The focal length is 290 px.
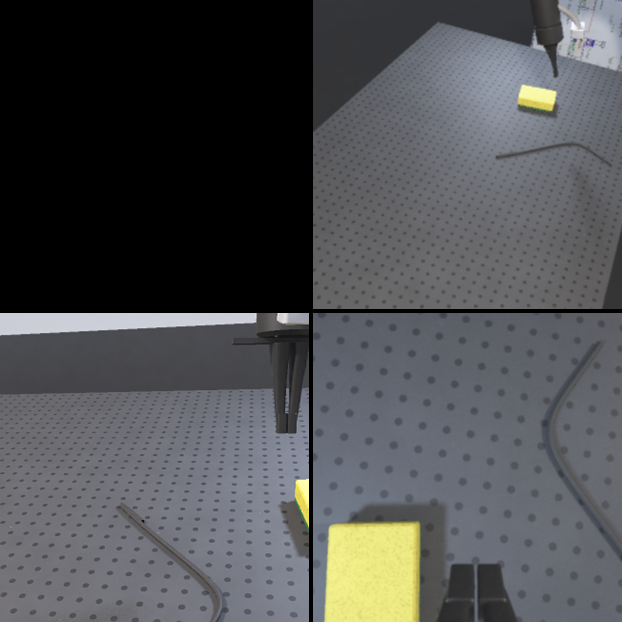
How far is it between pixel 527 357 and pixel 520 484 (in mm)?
124

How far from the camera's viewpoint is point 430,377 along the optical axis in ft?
0.883

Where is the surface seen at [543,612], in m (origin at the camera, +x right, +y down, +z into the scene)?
(0.066, 0.126, 0.249)

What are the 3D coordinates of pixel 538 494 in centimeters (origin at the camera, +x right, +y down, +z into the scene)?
(6.5, 2.5, 26.1)

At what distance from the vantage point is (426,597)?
9.68 inches

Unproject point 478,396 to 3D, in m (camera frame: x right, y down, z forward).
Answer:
(0.010, -0.067, 0.269)

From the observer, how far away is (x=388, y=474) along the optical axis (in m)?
0.257

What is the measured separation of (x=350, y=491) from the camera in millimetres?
253

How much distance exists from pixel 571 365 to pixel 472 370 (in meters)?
0.096

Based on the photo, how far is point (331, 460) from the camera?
0.838ft

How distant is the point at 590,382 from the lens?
277 mm

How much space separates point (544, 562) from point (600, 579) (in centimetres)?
5.2

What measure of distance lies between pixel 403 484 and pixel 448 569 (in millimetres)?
83

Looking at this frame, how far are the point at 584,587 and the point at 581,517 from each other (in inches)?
2.41

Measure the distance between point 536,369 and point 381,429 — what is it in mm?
156

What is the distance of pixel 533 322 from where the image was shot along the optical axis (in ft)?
0.922

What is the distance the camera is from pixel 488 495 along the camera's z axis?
0.849 ft

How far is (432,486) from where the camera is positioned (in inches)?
10.13
